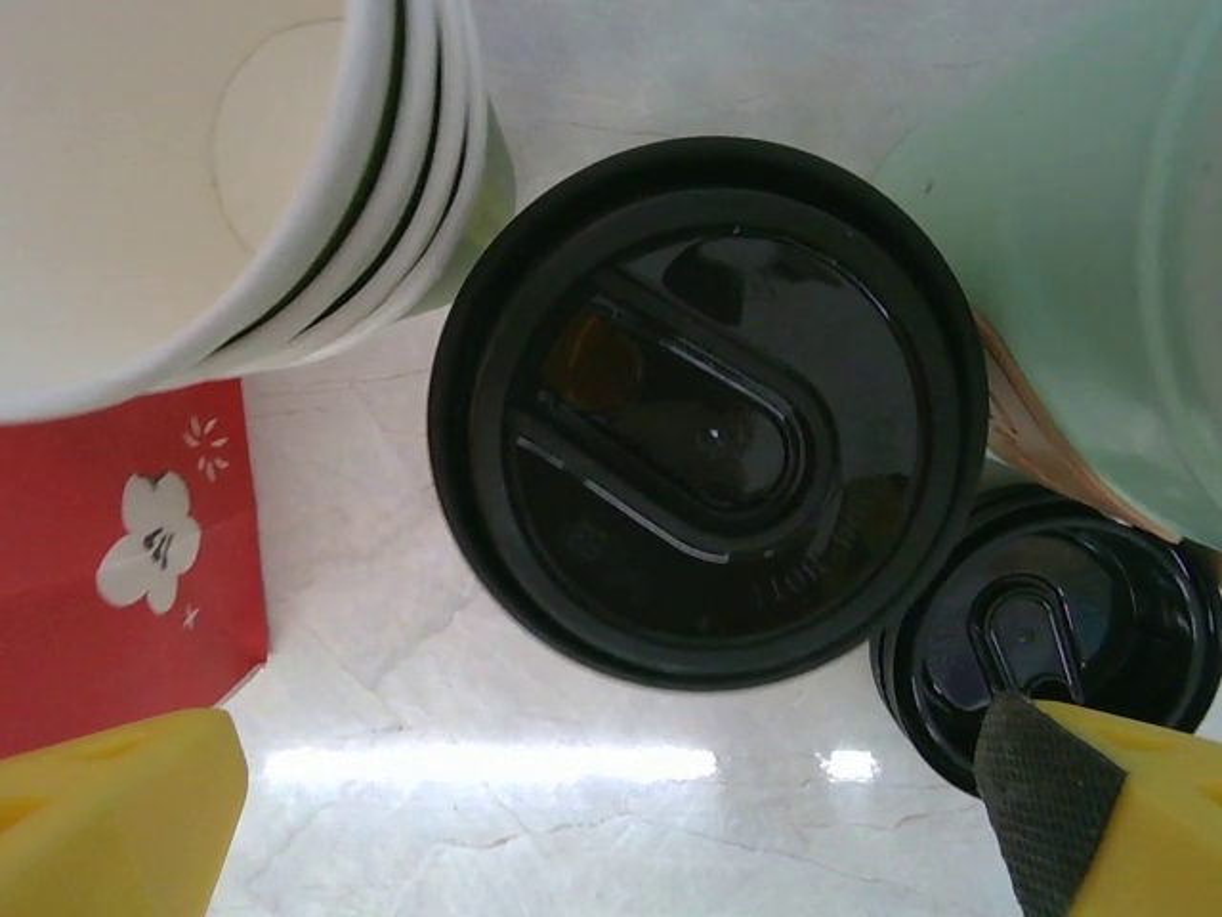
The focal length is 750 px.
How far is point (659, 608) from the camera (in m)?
0.112
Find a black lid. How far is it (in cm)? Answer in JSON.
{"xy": [707, 400], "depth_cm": 10.8}
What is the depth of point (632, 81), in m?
0.212
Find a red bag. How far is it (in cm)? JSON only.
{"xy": [134, 616], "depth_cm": 17.7}
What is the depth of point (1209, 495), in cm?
9.5
